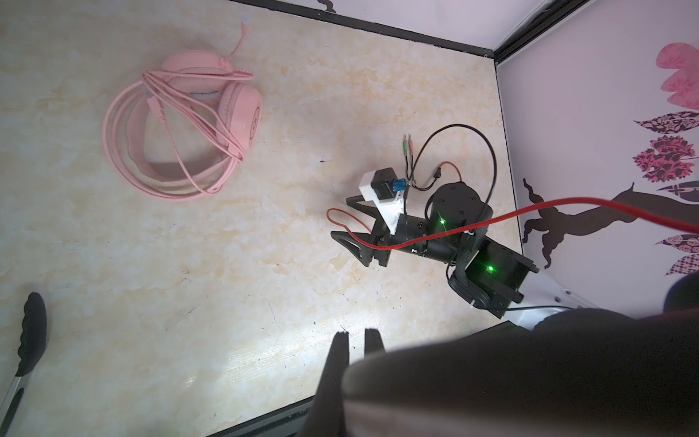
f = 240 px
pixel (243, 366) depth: 41.1 cm
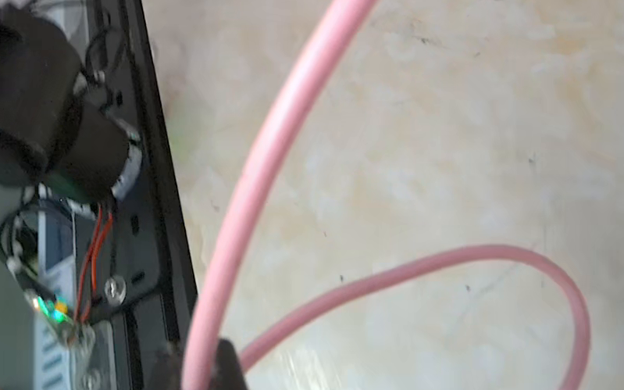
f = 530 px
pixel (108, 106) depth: 40.2 cm
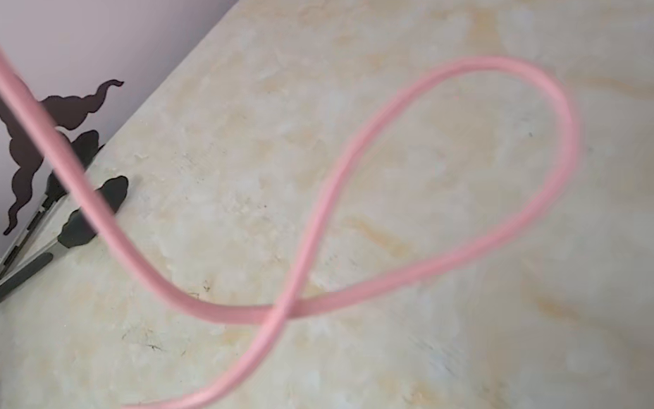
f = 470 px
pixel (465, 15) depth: 40.7 cm
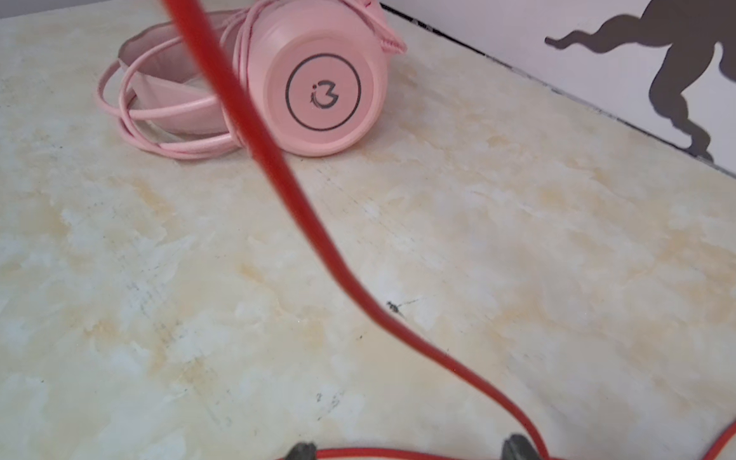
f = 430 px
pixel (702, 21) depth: 33.6 cm
